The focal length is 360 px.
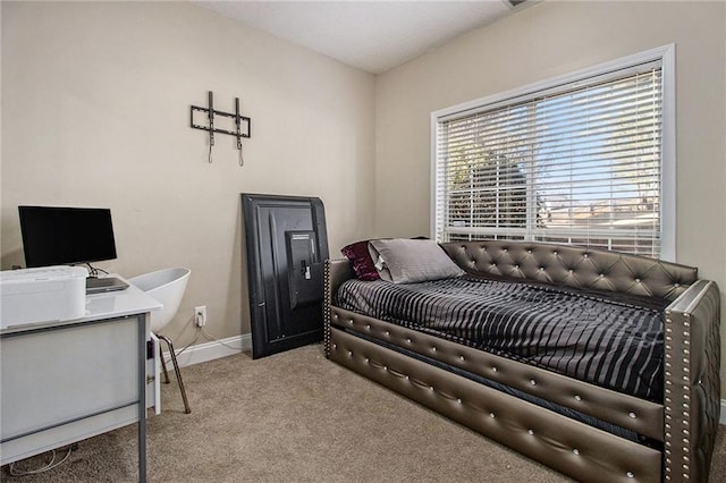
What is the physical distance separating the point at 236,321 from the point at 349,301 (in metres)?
1.00

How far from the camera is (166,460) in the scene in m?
1.57

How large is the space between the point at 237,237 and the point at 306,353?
41.6 inches

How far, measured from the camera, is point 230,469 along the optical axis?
151 cm

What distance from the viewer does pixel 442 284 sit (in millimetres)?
2486

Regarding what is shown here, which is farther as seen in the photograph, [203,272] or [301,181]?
[301,181]

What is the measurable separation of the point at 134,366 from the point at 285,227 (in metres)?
1.75

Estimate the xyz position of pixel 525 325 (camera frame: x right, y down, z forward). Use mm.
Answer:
(729, 379, 1634)

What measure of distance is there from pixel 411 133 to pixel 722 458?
2.94m

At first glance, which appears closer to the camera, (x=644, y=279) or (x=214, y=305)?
(x=644, y=279)

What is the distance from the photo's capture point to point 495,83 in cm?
281

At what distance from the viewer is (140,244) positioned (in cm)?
239

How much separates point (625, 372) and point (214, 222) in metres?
2.58

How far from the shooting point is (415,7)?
2.60 metres

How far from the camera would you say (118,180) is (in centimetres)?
231

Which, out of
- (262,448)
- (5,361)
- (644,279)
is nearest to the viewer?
(5,361)

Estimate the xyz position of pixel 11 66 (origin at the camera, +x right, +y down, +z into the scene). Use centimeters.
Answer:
(-189, -94, 196)

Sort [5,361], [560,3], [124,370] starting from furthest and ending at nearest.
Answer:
1. [560,3]
2. [124,370]
3. [5,361]

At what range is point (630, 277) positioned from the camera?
2.12 metres

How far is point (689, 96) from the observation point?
196cm

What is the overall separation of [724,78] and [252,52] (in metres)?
2.99

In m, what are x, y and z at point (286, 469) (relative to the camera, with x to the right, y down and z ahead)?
(-0.32, 0.95, 1.51)
